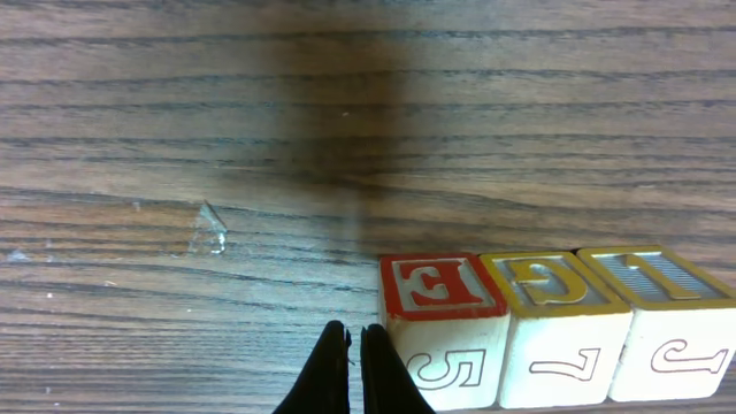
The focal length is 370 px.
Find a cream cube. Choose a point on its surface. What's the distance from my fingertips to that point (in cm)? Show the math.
Where the fingertips would meet: pixel (363, 342), depth ≈ 9.5 cm
Cream cube: pixel (570, 316), depth ≈ 8.6 cm
Ahead = object depth - fingertip depth = 8.6 - 9.5 = -0.9 cm
Right of the fingertips ≈ 4.8 cm
Down from the fingertips ≈ -0.9 cm
Straight-line distance = sqrt(ahead^2 + right^2 + down^2) = sqrt((-0.9)^2 + 4.8^2 + (-0.9)^2) = 5.0 cm
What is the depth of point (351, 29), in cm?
8.9
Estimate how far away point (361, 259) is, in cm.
11.3
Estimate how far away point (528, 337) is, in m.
0.087
